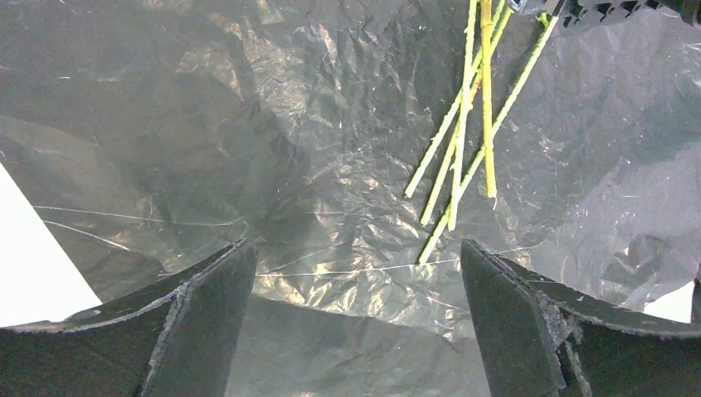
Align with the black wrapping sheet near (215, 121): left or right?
Left.
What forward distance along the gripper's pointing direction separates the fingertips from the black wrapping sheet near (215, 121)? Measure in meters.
0.083 m.
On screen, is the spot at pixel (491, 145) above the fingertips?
Yes.
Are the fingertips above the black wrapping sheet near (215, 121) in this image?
No.
